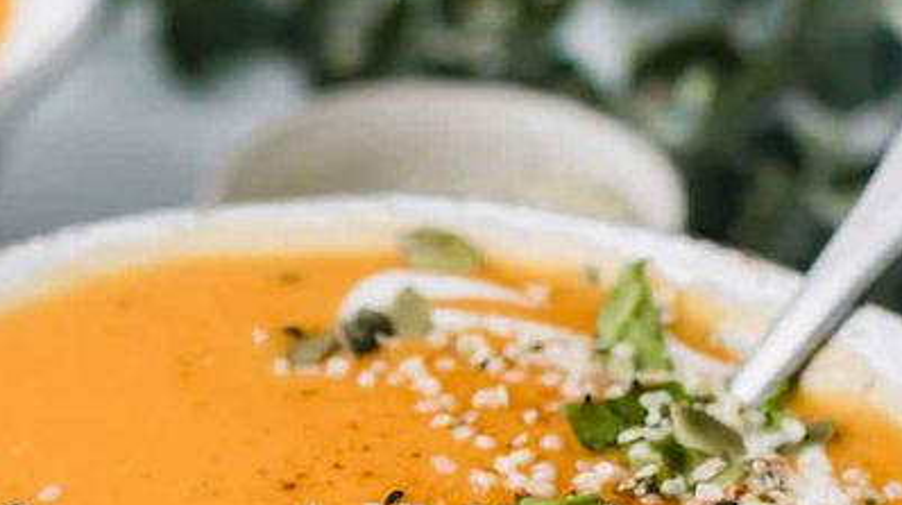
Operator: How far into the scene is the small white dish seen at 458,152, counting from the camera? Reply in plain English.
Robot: The camera is 0.718 meters from the small white dish seen at 458,152.
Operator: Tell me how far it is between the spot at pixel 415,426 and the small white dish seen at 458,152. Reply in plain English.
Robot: Roughly 0.143 meters in a straight line.
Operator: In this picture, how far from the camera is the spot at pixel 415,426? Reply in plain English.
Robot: The depth is 0.582 meters.
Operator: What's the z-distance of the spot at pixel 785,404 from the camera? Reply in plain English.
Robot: Its depth is about 0.583 meters.
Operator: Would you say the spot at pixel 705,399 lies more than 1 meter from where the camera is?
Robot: No
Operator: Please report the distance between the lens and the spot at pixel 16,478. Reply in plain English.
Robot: It's 0.574 meters away.
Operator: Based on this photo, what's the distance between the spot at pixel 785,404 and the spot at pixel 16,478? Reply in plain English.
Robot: It's about 0.101 meters.
